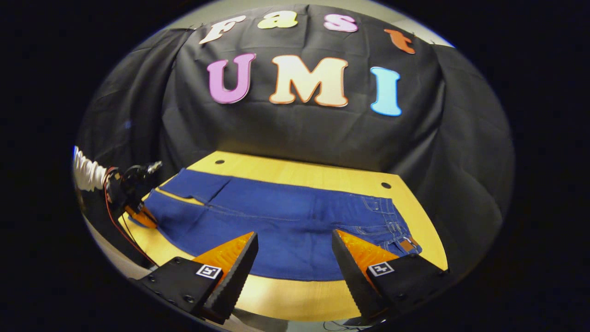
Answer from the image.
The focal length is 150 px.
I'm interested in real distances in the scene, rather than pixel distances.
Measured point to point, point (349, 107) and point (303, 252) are 61.7 centimeters apart.
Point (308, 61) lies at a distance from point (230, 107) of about 43.7 centimeters.
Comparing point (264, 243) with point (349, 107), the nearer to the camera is point (264, 243).
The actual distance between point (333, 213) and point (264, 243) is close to 22.5 centimeters.
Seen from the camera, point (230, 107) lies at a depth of 59.8 centimeters.
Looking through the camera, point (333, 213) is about 42.0 centimeters away.
